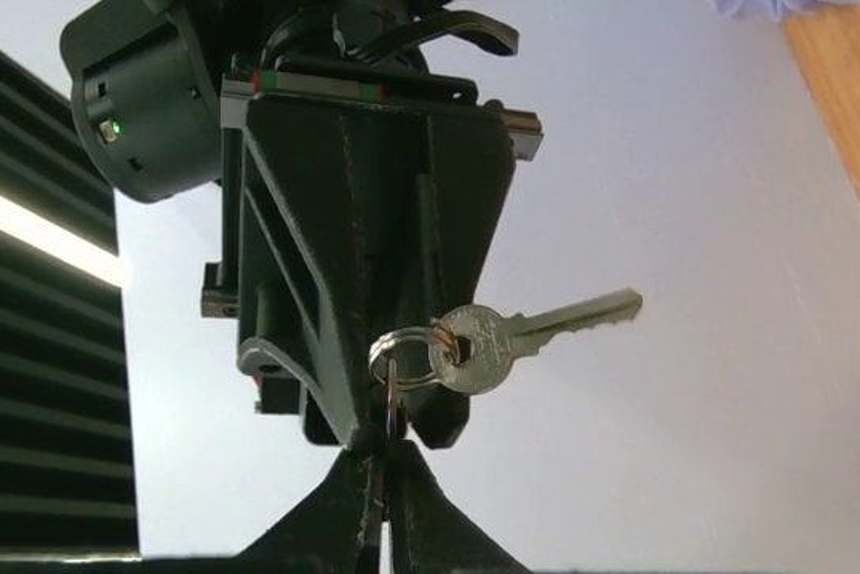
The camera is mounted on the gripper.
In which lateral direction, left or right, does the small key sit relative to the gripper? To bring the tool in line with the small key, nudge it right.
